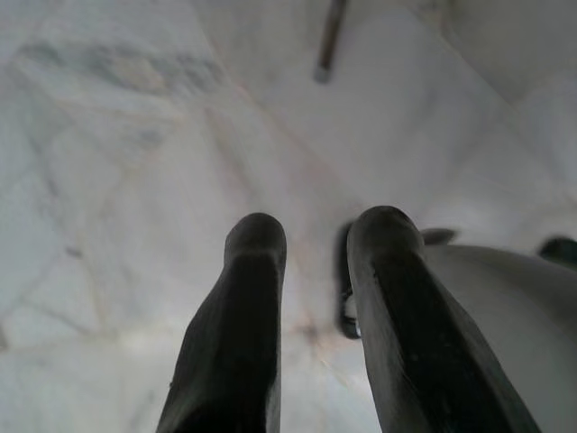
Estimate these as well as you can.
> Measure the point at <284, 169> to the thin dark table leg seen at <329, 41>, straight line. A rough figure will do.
roughly 20 cm
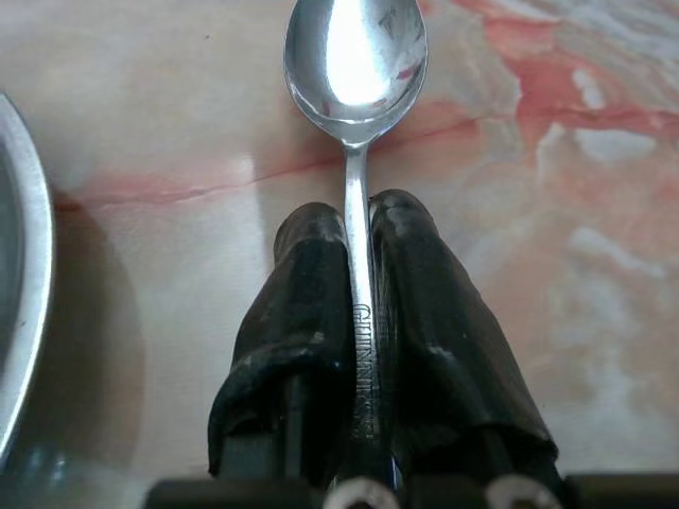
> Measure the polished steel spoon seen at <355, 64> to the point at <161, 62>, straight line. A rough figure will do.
roughly 8 cm
